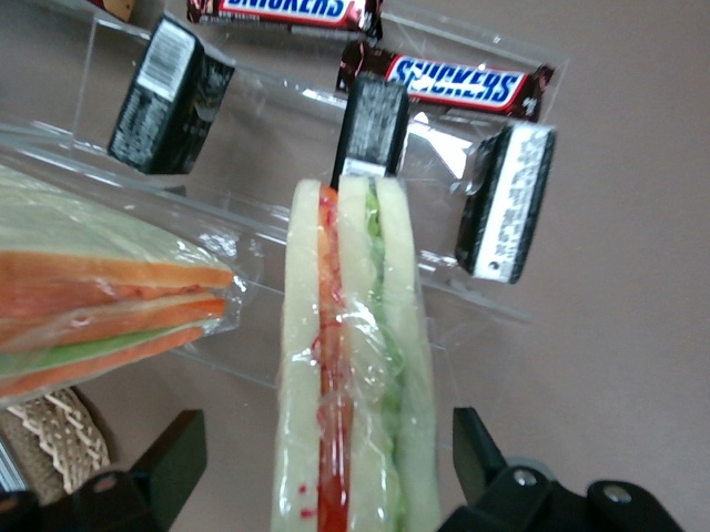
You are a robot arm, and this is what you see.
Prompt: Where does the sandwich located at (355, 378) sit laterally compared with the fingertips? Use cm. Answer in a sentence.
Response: My estimate is 0.9 centimetres right.

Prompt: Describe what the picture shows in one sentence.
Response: A black gripper is over a plain surface with two wrapped sandwiches, Snickers bars and small black packages with white labels, some of them in clear plastic trays.

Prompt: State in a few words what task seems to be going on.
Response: Picking up a wrapped sandwich

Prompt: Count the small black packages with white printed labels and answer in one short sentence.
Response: There are three small black packages.

